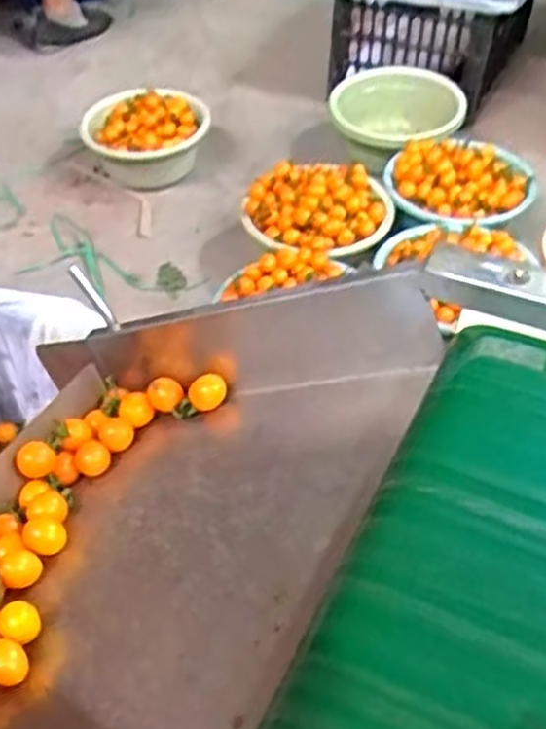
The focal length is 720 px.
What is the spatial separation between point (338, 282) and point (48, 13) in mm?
1874

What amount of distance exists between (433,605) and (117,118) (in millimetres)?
1436

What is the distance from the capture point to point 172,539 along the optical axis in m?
0.505

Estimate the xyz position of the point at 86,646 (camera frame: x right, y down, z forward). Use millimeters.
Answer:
(-125, 188, 449)

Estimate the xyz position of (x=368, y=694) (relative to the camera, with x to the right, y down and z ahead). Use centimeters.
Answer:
(4.6, 15.7, 32.3)

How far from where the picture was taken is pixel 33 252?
1430 mm

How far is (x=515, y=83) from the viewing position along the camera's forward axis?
5.913ft

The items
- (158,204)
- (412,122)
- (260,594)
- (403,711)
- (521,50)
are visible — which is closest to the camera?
(403,711)

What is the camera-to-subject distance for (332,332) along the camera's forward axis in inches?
23.35

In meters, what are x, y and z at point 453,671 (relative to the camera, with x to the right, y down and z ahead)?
(0.087, 0.148, 0.332)

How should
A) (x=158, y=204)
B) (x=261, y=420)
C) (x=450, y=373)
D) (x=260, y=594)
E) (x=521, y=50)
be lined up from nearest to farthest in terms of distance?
(x=260, y=594) < (x=450, y=373) < (x=261, y=420) < (x=158, y=204) < (x=521, y=50)

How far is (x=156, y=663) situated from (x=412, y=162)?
1.148 metres

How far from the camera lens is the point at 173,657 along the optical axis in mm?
414

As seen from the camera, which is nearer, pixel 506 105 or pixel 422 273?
pixel 422 273

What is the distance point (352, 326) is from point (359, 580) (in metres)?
0.251

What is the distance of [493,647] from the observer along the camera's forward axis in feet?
1.117

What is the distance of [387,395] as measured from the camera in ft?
1.818

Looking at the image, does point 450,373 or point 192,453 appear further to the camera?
point 192,453

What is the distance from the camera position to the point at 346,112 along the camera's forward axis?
1643 mm

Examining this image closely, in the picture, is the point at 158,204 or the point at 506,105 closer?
the point at 158,204

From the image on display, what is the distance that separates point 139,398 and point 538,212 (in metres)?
1.185

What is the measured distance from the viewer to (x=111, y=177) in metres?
1.610

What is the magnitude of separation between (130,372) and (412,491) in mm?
363
